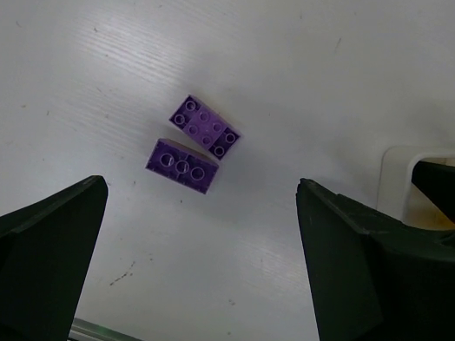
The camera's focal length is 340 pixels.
How far away from the viewer does the purple brick at (172,160) sit in inches? -> That's 12.8 inches.
What left-right shift would put the TCP in line with the purple brick at (172,160) in inches? -> 1.2 inches to the left or so.
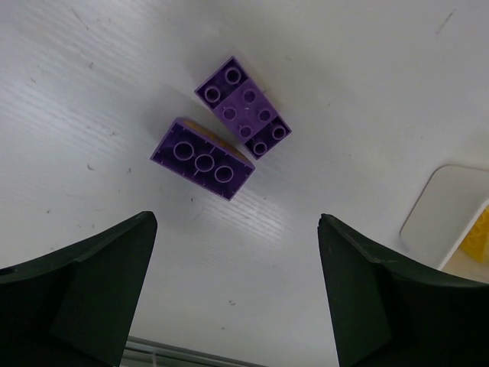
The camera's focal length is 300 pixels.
How far away from the viewer does the purple brick at (191,151) sit in inches? -> That's 7.7 inches.
What left-right shift would put the TCP in line with the white container at (454,199) in inches? -> 6.9 inches to the right or so.
